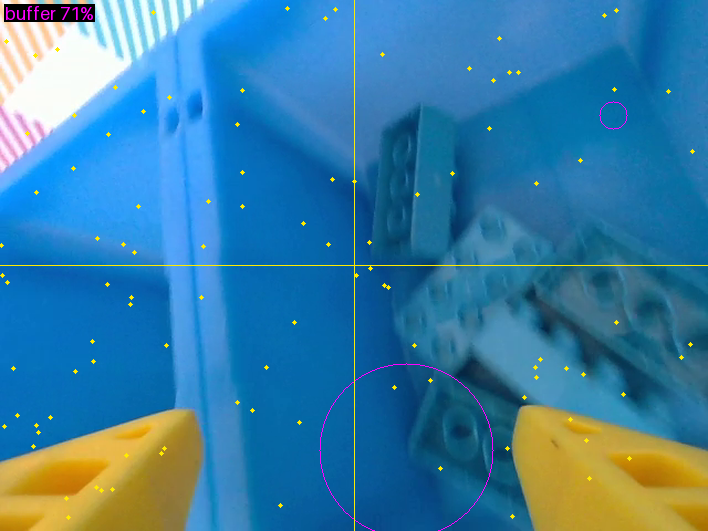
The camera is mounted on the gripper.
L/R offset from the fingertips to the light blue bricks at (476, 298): 4.8 cm right
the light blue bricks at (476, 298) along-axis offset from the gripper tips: 7.9 cm
